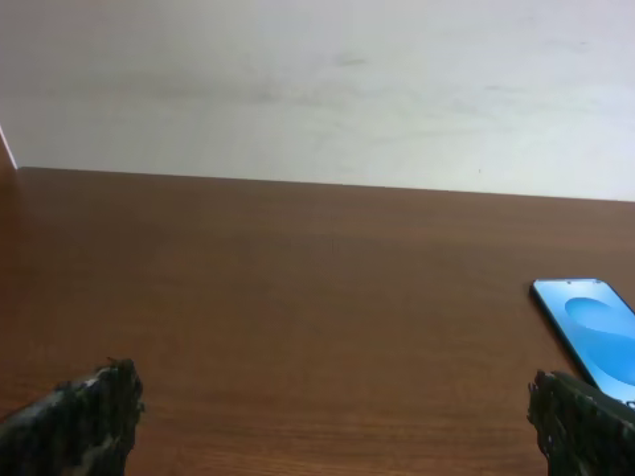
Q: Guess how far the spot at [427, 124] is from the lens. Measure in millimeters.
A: approximately 569 millimeters
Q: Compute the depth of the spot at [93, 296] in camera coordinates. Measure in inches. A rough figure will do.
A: approximately 16 inches
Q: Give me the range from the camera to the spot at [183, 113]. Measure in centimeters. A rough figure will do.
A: approximately 61 centimeters
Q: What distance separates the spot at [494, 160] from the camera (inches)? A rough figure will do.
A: approximately 23 inches
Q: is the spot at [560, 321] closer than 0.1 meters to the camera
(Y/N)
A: N
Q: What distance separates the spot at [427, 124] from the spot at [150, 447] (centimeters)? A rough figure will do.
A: approximately 48 centimeters
